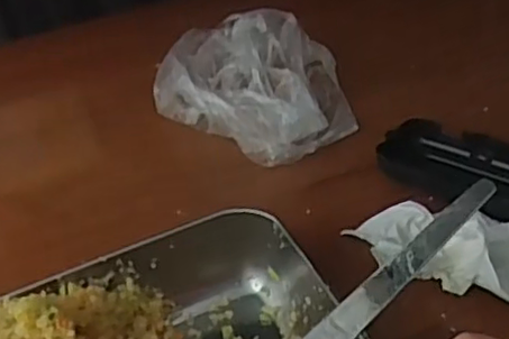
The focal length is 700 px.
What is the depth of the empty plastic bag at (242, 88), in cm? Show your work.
Endpoints: (157, 112), (328, 49)
True span ~ 13.9 cm
Apparent span = sqrt((328 - 157)**2 + (112 - 49)**2) = 182 px
Depth = focal length * true span / apparent span = 700 * 13.9 / 182 = 53.5 cm
